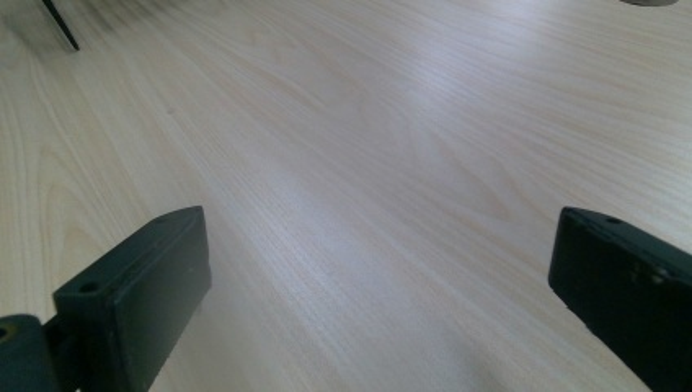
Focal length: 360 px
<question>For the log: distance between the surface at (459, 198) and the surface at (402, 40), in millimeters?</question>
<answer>Around 160 millimeters</answer>
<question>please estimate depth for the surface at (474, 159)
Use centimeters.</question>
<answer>Around 19 centimeters</answer>
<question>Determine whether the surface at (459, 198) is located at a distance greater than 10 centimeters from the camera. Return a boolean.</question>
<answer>True</answer>
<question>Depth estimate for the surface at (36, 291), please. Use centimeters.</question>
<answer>Around 16 centimeters</answer>
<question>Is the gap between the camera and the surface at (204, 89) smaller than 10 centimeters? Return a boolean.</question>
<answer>False</answer>
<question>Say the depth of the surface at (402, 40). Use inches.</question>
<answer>Around 11 inches</answer>
